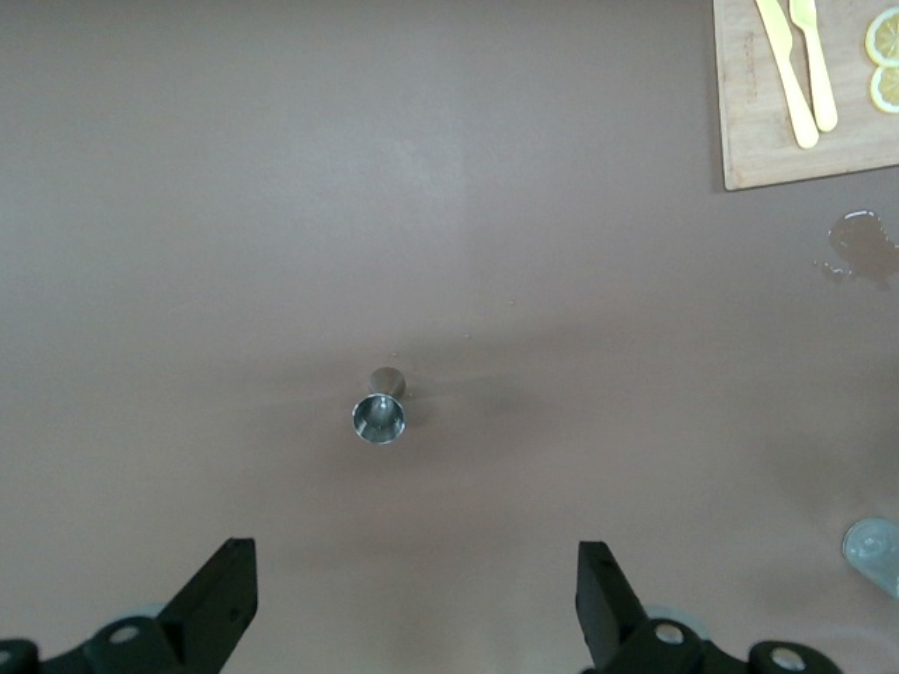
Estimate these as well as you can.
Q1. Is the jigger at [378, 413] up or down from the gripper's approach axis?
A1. down

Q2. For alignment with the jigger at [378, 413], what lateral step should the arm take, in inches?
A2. 2.4 inches to the left

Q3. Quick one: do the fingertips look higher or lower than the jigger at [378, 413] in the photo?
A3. lower

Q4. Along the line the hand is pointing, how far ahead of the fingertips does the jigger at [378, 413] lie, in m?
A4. about 0.350 meters

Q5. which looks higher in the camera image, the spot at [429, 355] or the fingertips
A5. the spot at [429, 355]

